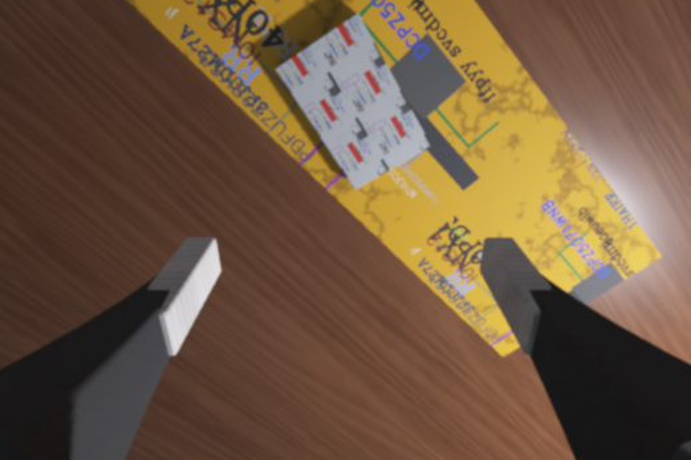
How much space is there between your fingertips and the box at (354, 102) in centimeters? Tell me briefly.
28.4 cm.
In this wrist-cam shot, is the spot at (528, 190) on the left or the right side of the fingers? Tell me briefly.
The spot at (528, 190)? right.
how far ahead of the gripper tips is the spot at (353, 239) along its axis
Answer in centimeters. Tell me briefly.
About 30.9 cm, forward only.
